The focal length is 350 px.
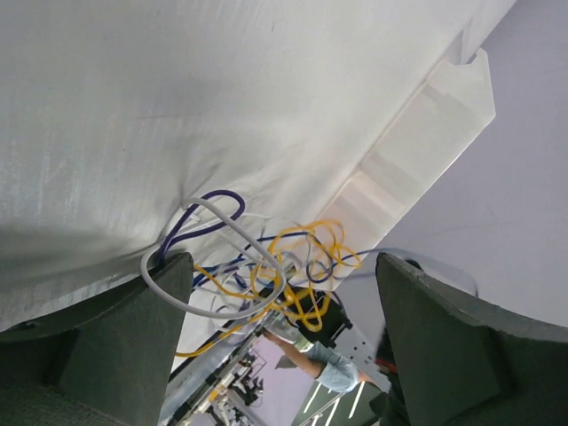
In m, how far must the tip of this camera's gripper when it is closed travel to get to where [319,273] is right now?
0.336

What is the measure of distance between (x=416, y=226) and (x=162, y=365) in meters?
0.834

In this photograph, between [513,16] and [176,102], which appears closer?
[176,102]

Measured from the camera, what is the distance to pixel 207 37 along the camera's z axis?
7.0cm

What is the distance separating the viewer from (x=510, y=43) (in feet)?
2.177

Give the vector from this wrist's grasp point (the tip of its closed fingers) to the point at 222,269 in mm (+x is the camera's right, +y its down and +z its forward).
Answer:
(-38, 14, 66)

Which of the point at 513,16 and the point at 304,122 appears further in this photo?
the point at 513,16

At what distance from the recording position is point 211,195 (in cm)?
12.3

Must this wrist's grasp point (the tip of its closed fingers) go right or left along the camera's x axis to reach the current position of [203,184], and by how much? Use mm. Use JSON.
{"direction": "left", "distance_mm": 25}

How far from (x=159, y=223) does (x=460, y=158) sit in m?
0.799

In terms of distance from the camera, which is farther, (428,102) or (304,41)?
(428,102)

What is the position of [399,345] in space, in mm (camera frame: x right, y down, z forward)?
(38, 43, 117)

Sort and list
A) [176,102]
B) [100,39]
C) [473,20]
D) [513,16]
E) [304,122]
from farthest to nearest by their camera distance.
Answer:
[513,16]
[473,20]
[304,122]
[176,102]
[100,39]

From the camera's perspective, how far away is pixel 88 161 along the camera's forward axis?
6.7 centimetres

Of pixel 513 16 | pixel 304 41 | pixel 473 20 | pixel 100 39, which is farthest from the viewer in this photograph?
pixel 513 16

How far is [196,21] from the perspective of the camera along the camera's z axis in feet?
0.213

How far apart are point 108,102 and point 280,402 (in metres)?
4.060

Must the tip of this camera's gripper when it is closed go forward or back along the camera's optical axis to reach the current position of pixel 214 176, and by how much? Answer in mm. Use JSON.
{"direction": "back", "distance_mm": 33}

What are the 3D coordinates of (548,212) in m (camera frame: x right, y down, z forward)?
(0.556, -0.013, 0.729)

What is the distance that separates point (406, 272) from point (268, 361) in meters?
3.943

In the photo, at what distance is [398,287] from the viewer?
0.389ft

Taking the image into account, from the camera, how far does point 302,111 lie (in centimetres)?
14.3

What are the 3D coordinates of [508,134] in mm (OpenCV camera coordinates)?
(461, -174, 714)

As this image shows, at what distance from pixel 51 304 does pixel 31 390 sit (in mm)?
40

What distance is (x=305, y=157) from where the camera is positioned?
0.650 ft

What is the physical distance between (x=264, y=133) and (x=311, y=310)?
0.565 metres

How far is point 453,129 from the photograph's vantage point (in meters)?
0.362
